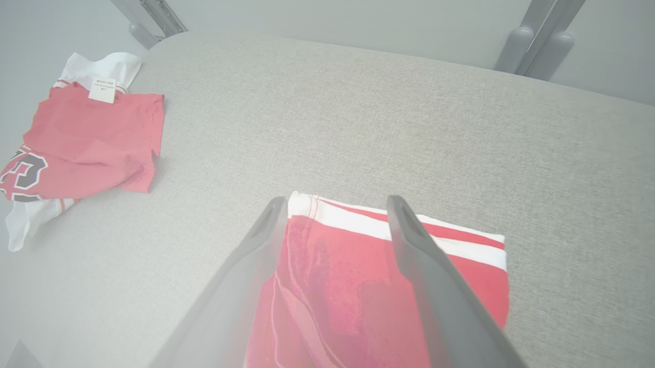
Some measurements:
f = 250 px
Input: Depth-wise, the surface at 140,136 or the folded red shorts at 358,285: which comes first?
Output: The folded red shorts at 358,285.
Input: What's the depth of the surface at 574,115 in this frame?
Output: 0.232 m.
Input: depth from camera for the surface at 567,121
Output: 0.230 m.
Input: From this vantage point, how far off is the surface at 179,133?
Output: 0.309 m.
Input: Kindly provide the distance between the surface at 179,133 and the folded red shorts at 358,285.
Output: 0.278 m.
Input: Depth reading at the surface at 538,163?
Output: 0.216 m.
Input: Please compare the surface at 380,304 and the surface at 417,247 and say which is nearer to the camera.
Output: The surface at 417,247.
